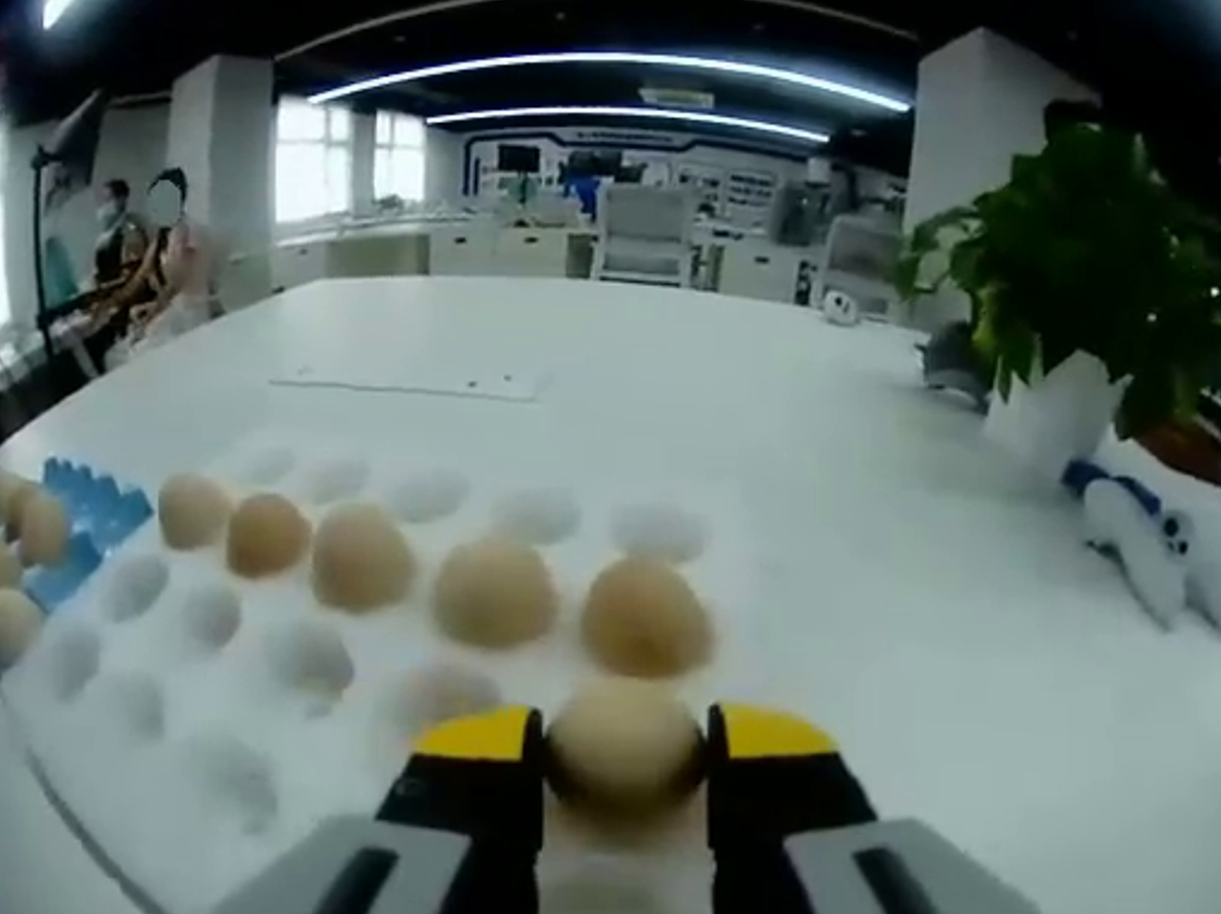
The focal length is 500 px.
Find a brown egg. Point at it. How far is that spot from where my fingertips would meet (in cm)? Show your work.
Where the fingertips would meet: at (667, 677), depth ≈ 12.8 cm
Brown egg: at (644, 617), depth ≈ 14.4 cm
Ahead = object depth - fingertip depth = 14.4 - 12.8 = 1.6 cm
Right of the fingertips ≈ -0.6 cm
Down from the fingertips ≈ -1.2 cm
Distance = sqrt(ahead^2 + right^2 + down^2) = sqrt(1.6^2 + (-0.6)^2 + (-1.2)^2) = 2.1 cm
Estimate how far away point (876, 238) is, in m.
2.11
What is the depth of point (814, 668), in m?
0.18
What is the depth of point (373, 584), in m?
0.15
